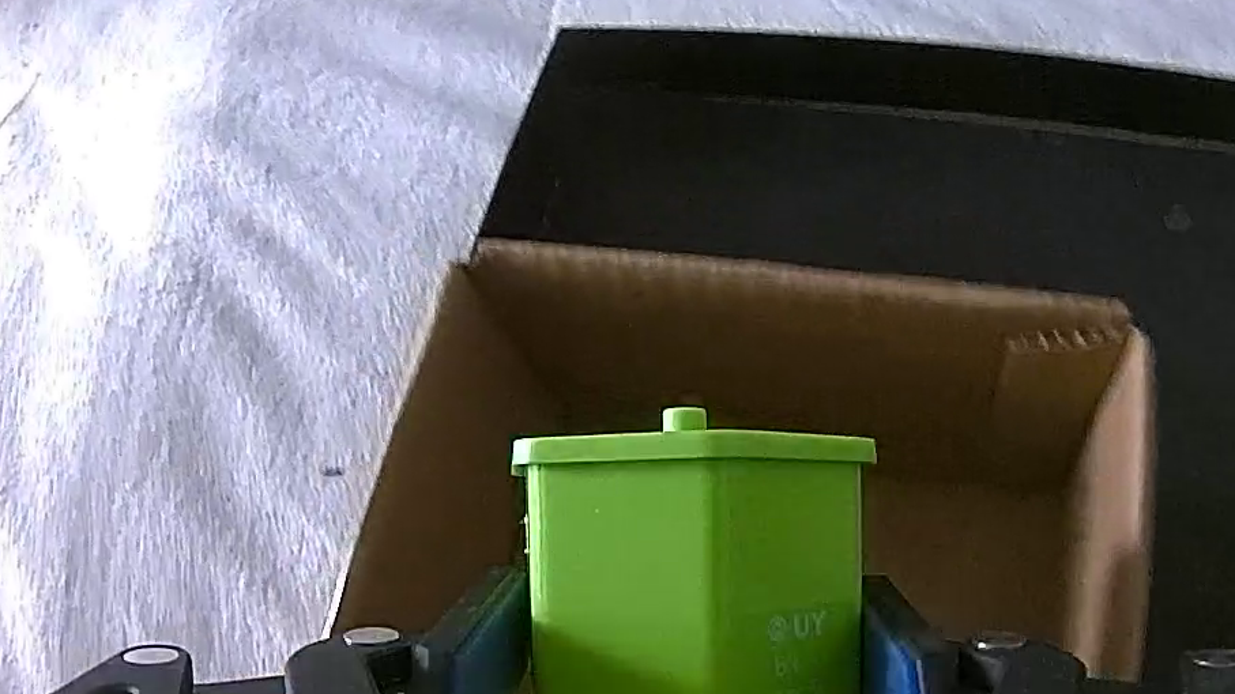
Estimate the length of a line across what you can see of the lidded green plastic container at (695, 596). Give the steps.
Actual span ≈ 4.8 cm
Edges: (530, 598), (861, 613)
Span in pixels = √((861 − 530)² + (613 − 598)²) = 331 px
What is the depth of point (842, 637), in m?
0.115
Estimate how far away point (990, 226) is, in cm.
25.0
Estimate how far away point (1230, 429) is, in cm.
21.0
